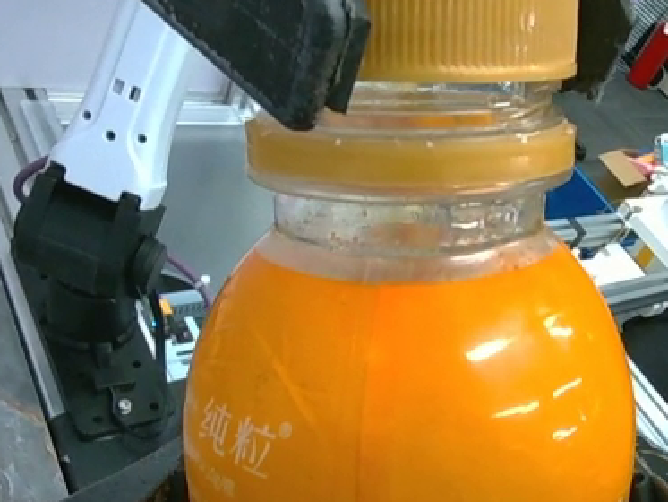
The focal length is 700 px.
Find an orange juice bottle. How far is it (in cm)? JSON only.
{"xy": [407, 425], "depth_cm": 7.3}
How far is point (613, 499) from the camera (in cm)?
8.4
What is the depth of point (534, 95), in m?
0.08
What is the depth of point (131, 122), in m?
0.43
